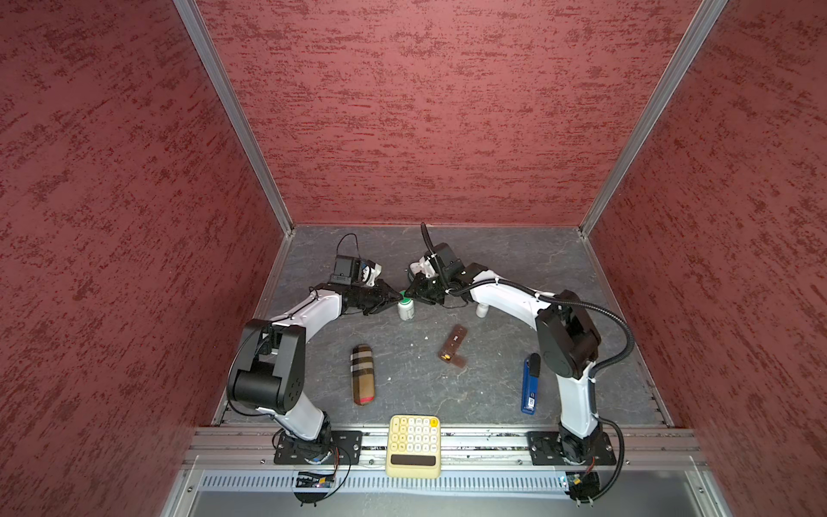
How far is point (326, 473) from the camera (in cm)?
74.7
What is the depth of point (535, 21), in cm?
73.1
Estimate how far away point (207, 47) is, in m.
0.770
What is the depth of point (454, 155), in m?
1.015
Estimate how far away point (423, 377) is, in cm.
87.2
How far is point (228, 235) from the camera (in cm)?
90.6
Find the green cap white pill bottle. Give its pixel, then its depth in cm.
(407, 310), 93.5 cm
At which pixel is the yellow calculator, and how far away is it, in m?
(414, 446), 0.740 m
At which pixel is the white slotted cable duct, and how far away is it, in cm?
(210, 481), 72.3 cm
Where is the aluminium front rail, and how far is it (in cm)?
(641, 449), 77.2 cm
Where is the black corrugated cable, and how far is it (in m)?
(615, 479), 0.699 m
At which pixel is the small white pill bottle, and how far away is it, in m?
(481, 309), 0.966 m
